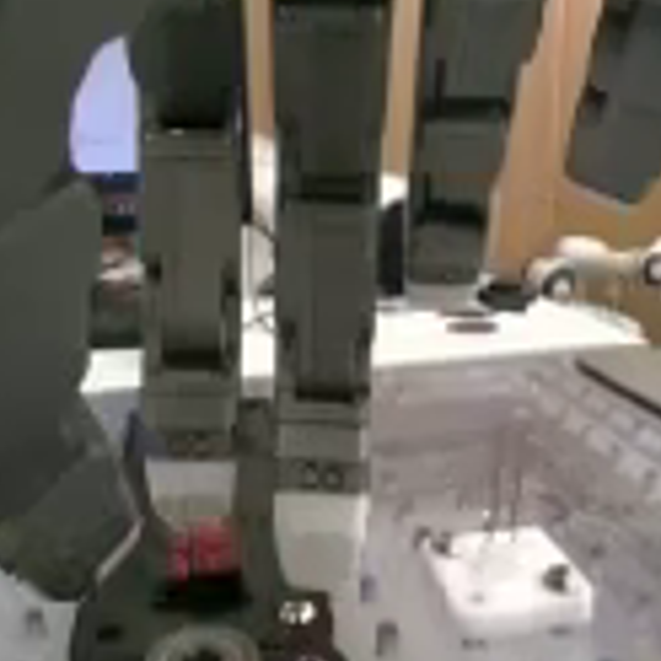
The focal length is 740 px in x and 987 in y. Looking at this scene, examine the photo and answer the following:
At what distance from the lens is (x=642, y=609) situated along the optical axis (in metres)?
0.204

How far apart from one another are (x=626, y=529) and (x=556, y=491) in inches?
1.27

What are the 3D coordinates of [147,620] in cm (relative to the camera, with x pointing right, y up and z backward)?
(-4.8, -5.7, -18.6)

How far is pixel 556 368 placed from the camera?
16.83 inches

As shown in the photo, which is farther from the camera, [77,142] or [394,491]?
[77,142]

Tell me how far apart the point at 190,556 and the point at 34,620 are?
0.049 metres

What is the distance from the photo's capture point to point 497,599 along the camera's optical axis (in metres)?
0.197

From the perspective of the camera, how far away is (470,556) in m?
0.216

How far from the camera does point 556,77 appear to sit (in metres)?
2.782

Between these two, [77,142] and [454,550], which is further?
[77,142]

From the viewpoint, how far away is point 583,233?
2.862 m

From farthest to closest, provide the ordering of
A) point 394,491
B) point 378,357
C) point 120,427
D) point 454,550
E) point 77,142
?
point 77,142
point 378,357
point 120,427
point 394,491
point 454,550

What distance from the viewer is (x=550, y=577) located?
0.204 metres

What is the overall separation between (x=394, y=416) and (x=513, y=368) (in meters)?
0.104

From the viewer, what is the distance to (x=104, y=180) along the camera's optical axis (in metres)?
0.999

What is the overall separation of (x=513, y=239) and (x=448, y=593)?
270.0 centimetres

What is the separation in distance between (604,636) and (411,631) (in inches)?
1.99

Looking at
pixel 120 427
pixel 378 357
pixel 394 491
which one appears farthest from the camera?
pixel 378 357

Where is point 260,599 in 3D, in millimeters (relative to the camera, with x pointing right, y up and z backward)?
(-19, -55, -195)

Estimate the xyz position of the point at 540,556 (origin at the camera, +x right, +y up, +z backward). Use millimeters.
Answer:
(61, -50, -215)

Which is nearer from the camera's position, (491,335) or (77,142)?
(491,335)

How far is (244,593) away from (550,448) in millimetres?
167

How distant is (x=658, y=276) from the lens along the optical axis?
262.0 centimetres
